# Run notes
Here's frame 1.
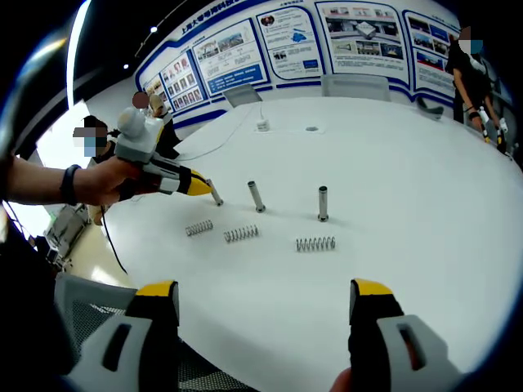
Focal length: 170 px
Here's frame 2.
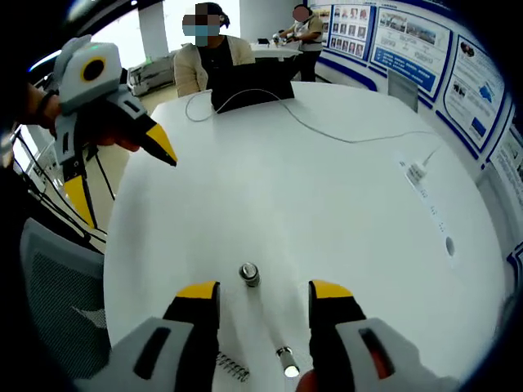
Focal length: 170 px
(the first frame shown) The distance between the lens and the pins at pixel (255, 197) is 27.0 cm.
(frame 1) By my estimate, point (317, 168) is 34.3 cm from the camera.
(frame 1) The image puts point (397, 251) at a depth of 17.2 cm.
